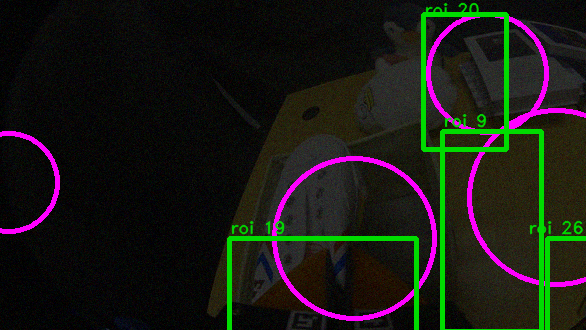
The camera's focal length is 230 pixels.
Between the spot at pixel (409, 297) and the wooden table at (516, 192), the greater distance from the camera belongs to the wooden table at (516, 192).
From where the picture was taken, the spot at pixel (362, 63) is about 66.3 centimeters away.
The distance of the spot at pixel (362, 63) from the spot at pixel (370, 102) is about 38.0 centimeters.
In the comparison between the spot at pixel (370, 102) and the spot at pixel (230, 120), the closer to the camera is the spot at pixel (370, 102).
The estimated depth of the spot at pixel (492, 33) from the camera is 30.2 centimeters.
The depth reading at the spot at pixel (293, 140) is 63.4 centimeters.
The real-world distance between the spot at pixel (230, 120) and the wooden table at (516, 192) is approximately 96.9 centimeters.
